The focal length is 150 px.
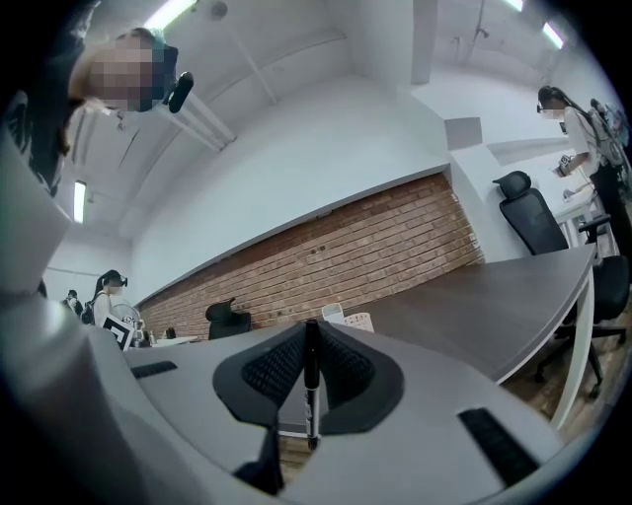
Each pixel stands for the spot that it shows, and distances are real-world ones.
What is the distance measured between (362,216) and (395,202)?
0.258 metres

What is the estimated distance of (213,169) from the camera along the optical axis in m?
1.444

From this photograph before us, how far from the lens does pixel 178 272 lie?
1339mm

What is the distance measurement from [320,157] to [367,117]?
22.85 inches

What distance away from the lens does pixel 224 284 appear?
1264 millimetres

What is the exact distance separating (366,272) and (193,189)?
219.8 cm

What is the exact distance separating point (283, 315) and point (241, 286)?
18.58 inches

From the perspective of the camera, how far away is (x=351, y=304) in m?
0.928

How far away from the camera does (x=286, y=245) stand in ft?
3.737

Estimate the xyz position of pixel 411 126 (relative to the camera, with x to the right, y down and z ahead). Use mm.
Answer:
(754, -983, 862)

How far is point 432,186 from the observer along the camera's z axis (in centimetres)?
89.2

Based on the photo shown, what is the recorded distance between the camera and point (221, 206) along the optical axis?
126.1 cm

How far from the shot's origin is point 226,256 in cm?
130.8

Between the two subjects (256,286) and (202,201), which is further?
(202,201)

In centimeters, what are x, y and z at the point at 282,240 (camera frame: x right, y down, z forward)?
(-26.5, -7.7, 115.6)

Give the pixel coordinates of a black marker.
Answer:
[311,384]

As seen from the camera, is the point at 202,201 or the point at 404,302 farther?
the point at 202,201

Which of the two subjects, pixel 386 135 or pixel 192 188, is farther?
pixel 192 188
